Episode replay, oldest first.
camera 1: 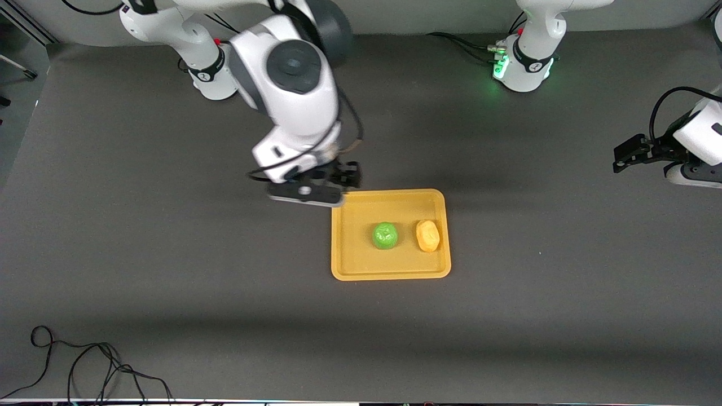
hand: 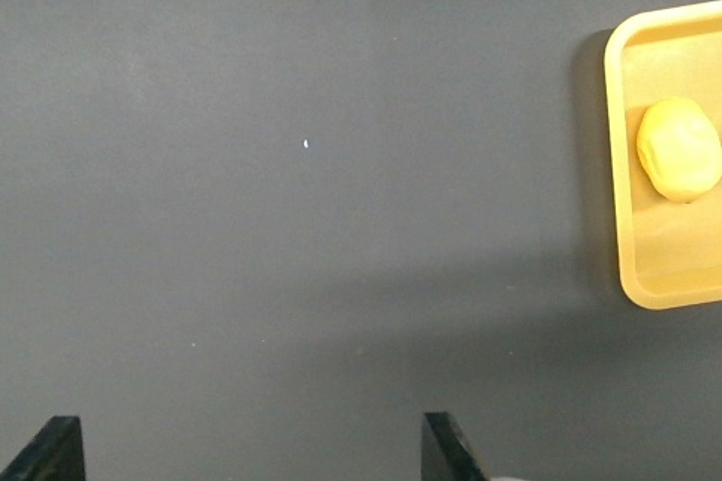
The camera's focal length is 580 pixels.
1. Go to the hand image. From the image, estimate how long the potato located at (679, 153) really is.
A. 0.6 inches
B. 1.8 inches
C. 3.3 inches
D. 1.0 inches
C.
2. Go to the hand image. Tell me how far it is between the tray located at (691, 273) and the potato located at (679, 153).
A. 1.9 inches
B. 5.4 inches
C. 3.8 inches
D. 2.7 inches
B.
